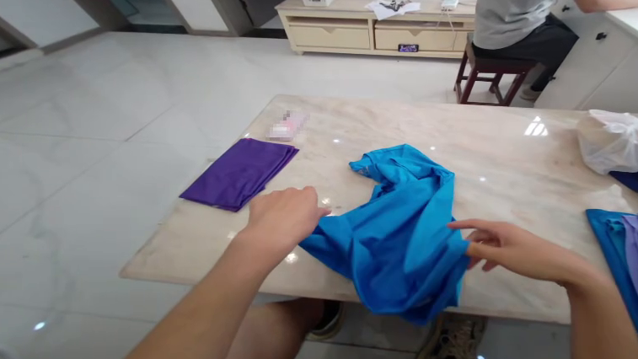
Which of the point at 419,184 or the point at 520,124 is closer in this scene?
the point at 419,184

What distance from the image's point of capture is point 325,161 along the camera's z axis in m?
0.697

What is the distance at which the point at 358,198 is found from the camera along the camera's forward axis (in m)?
0.618

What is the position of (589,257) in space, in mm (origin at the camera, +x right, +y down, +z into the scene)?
(501, 204, 425)

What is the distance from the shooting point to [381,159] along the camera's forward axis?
2.128 ft

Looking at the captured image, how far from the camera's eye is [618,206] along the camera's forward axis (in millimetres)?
460

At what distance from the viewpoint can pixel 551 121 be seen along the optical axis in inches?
24.38

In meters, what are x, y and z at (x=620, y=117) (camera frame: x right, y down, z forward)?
(0.667, -0.171, 0.411)

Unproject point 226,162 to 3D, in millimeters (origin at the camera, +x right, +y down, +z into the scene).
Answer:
(-222, -67, 757)

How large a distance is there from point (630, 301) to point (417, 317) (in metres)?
0.356

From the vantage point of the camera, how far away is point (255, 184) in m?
0.693

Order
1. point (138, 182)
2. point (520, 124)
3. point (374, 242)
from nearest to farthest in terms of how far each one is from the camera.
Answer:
point (374, 242), point (520, 124), point (138, 182)

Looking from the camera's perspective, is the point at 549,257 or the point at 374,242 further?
the point at 374,242

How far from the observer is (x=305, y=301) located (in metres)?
0.673

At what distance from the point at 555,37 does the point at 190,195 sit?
1.407 metres

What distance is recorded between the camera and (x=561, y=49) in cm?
77.0

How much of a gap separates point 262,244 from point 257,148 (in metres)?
0.497

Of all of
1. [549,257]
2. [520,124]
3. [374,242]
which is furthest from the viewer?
[520,124]

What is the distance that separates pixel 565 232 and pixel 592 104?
741 millimetres

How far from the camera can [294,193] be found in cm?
40.3

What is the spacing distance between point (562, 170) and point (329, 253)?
613 mm

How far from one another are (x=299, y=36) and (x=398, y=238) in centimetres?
203.9
